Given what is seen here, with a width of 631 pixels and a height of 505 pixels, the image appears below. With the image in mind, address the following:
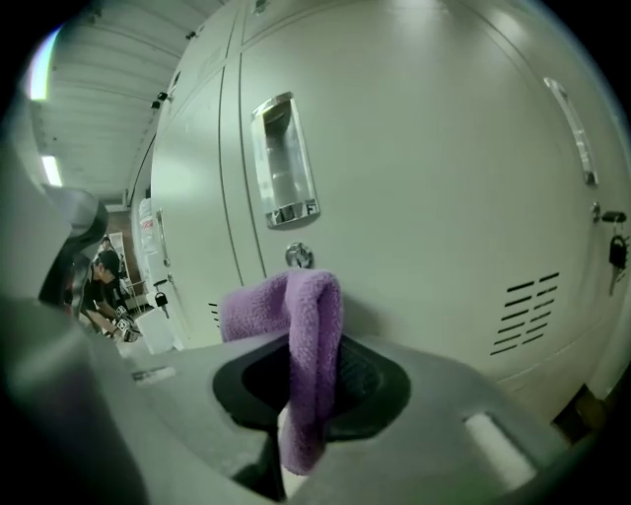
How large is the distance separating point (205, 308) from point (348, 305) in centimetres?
19.8

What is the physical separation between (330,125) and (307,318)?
11.8 cm

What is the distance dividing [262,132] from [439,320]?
19.4cm

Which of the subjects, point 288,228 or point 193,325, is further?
point 193,325

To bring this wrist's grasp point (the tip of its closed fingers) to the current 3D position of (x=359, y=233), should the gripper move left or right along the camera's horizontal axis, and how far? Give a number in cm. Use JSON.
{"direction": "right", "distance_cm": 3.3}

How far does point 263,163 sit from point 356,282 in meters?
0.112

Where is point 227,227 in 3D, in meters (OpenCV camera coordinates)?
(-0.084, -0.023, 0.127)

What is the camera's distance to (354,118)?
7.4 centimetres

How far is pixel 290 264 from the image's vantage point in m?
0.107

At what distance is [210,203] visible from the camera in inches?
5.19

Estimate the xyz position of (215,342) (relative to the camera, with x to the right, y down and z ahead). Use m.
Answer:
(-0.162, 0.145, 0.189)

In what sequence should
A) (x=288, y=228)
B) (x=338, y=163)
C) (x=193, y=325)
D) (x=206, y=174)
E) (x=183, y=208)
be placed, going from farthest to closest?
(x=193, y=325) > (x=183, y=208) > (x=206, y=174) > (x=288, y=228) > (x=338, y=163)

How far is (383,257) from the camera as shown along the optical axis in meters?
0.087

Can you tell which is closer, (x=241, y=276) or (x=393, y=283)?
(x=393, y=283)

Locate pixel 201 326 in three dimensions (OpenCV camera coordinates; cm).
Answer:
(-19.2, 12.5, 19.6)

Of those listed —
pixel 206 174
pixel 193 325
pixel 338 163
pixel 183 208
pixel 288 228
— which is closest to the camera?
pixel 338 163

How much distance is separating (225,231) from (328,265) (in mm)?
104

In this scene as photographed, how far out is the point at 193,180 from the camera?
140 mm

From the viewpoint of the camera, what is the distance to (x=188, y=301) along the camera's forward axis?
0.195m

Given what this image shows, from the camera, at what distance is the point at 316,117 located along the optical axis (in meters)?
0.081

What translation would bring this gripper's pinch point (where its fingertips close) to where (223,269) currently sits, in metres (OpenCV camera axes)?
(-0.091, -0.034, 0.033)

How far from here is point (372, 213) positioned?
0.082 m

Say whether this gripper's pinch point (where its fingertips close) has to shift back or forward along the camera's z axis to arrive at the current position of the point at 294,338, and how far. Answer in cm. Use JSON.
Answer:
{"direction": "back", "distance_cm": 2.9}

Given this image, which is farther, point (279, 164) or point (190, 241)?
point (190, 241)

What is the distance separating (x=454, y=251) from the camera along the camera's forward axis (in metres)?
0.071

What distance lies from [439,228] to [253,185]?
13.2 centimetres

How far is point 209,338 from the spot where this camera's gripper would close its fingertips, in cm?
21.3
